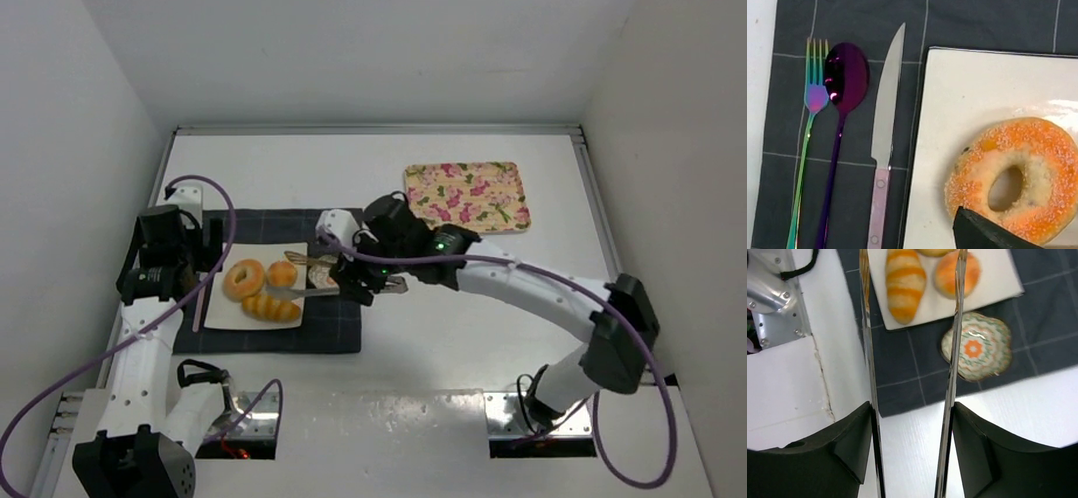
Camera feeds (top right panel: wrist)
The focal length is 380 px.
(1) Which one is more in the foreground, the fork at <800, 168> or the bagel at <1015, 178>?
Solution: bagel
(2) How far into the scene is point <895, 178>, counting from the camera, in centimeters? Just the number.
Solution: 31.5
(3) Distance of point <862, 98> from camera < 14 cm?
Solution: nope
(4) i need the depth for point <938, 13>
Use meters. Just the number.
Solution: 0.325
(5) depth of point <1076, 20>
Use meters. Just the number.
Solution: 0.308
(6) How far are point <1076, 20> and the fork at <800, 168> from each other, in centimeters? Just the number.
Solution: 24.5
